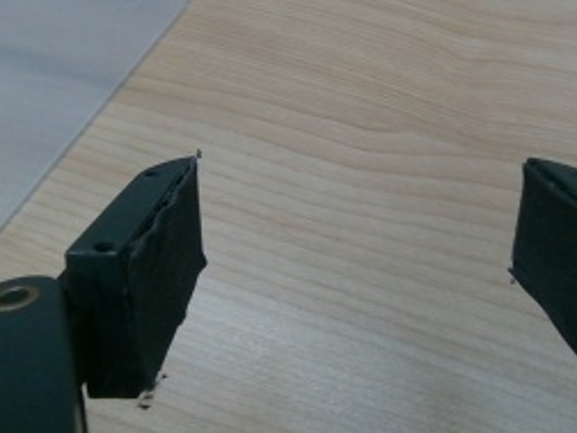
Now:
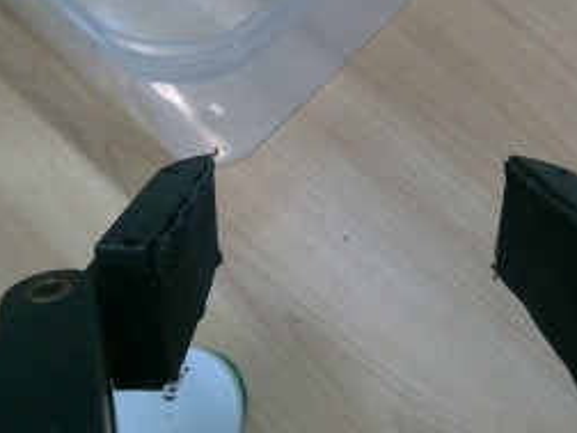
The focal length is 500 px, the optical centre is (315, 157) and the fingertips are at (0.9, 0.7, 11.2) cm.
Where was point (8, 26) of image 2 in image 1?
out of view
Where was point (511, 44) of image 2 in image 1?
[313, 9]
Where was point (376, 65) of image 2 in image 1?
[158, 79]
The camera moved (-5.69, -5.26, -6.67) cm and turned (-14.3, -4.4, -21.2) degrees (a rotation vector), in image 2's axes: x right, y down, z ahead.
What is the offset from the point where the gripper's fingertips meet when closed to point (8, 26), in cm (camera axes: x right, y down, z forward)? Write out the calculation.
In image 1: out of view, so can't triangulate
Estimated depth ≈ 25.1 cm
Right of the camera ≈ -15.6 cm
Down from the camera ≈ -6.7 cm
From the fingertips = (right, down, depth) - fingertips = (-15.6, -6.7, 25.1) - (0.9, 0.7, 11.2) = (-16.5, -7.4, 13.9) cm
Between the fingers? no
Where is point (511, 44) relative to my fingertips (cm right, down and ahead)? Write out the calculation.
In image 1: (313, 9)
Lens distortion: small
With the camera's turn undone = (313, 9) rotated by (14.3, 4.4, 21.2) degrees = (438, -121)
Disparity in y = -121 - 44 = -165 px
Pixels from centre = -121 - 157 = -278 px
Depth = (focal length * move down - pixels from centre * move ahead) / disparity = (500 * (-5.26) - (-278) * (-6.67)) / (-165) = (-2630 - 1854.26) / (-165) = -4484.26 / (-165) = 27.2 cm
Right of the camera = (x - centre x) * depth / focal length = (511 - 315) * 27.2 / 500 = 10.7 cm
Down from the camera = (y - centre y) * depth / focal length = (44 - 157) * 27.2 / 500 = -6.1 cm
From the fingertips = (right, down, depth) - fingertips = (10.7, -6.1, 27.2) - (0.9, 0.7, 11.2) = (9.8, -6.8, 16.0) cm
Between the fingers? no
